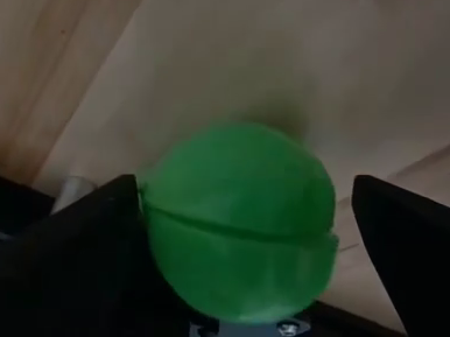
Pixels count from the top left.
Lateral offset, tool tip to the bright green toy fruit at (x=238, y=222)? 5 millimetres to the left.
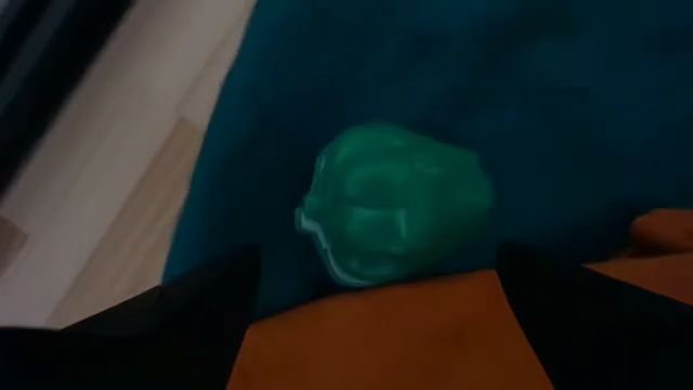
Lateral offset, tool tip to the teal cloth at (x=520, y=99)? 51 millimetres to the right.
